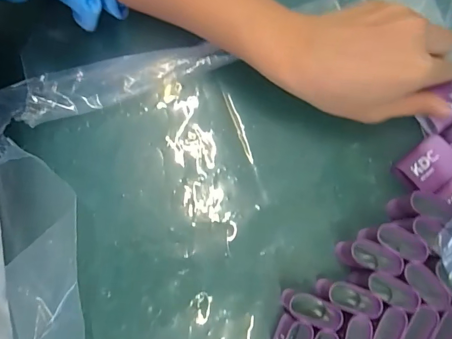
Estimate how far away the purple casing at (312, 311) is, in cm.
26.2
